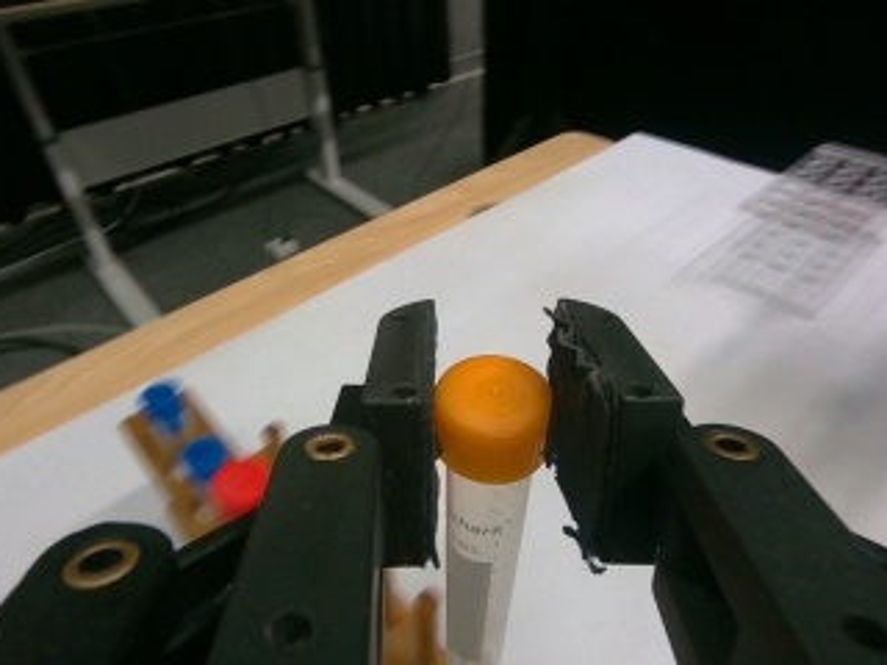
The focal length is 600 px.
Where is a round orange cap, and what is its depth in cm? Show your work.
Position in the image: (492, 394)
Opposite edges: (493, 356), (493, 483)
Size in pixels = 483 − 356 = 127 px
Actual size ≈ 2.1 cm
Distance = focal length × actual size / size in pixels = 600 × 2.1 / 127 = 9.9 cm
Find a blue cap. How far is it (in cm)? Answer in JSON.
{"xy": [206, 453], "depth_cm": 22.7}
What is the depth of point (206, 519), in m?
0.241
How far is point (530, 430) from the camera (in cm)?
9.3
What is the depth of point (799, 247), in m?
0.524
